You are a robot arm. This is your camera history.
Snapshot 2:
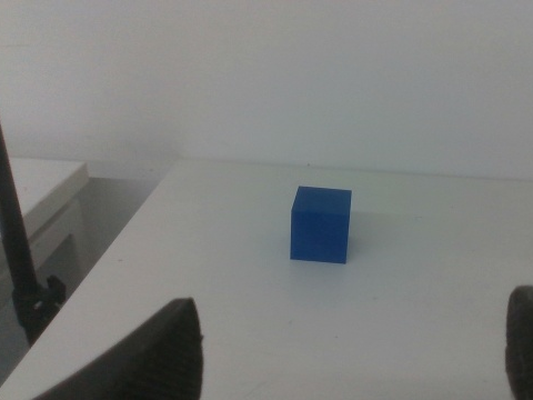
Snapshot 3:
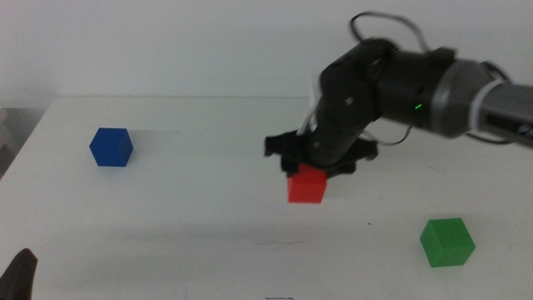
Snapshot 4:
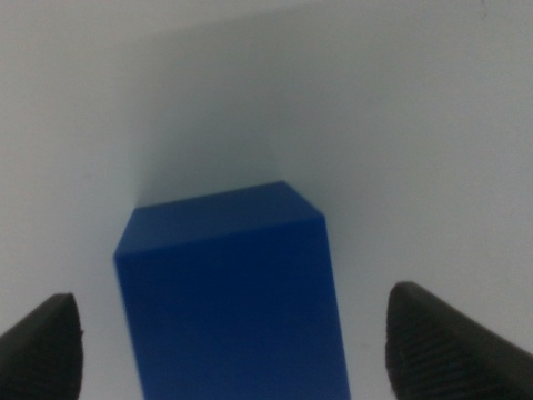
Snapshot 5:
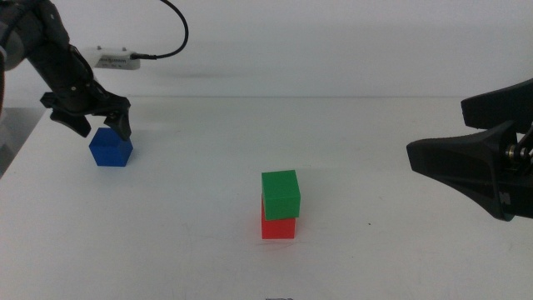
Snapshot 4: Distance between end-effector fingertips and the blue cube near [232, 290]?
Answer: 21 millimeters
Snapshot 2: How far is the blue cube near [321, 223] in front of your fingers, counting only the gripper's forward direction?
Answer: 303 millimeters
